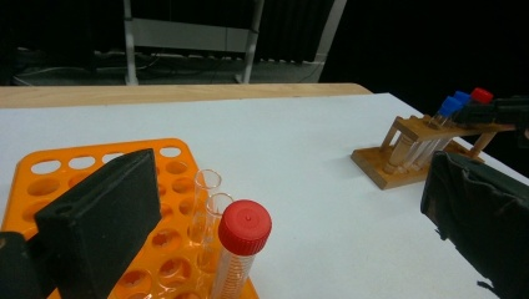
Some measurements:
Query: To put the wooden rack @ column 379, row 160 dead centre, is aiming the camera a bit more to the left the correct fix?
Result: no
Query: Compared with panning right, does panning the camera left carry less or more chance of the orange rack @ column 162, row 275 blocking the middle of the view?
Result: more
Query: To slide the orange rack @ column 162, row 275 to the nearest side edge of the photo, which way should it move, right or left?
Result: left
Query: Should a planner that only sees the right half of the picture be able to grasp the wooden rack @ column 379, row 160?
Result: yes
